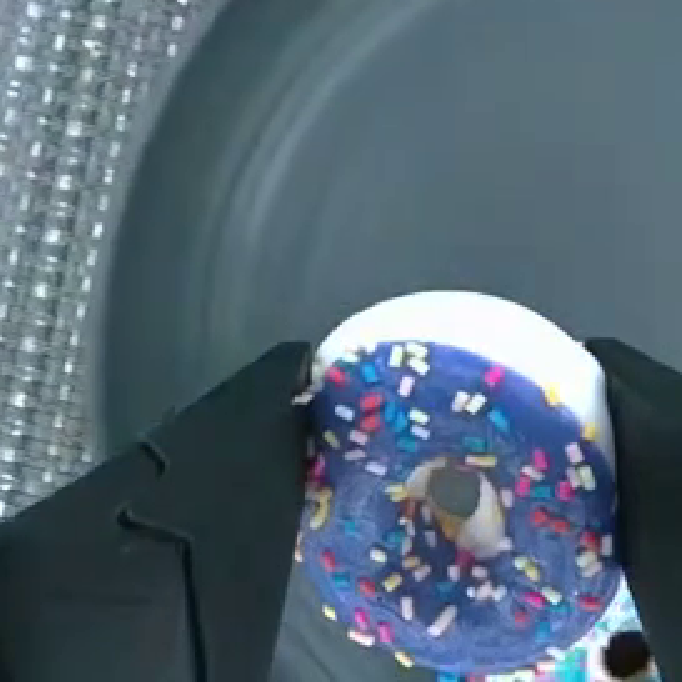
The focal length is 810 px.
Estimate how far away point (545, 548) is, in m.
0.090
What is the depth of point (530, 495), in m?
0.089
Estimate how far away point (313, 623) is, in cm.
13.9
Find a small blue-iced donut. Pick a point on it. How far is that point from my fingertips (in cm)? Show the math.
Where the fingertips would meet: pixel (455, 382), depth ~ 11.0 cm
Small blue-iced donut: pixel (455, 548), depth ~ 9.3 cm
Forward = object depth - fingertip depth = 9.3 - 11.0 = -1.7 cm
Right of the fingertips ~ -0.1 cm
Down from the fingertips ~ 1.6 cm
Straight-line distance = sqrt(forward**2 + right**2 + down**2) = sqrt((-1.7)**2 + (-0.1)**2 + 1.6**2) = 2.3 cm
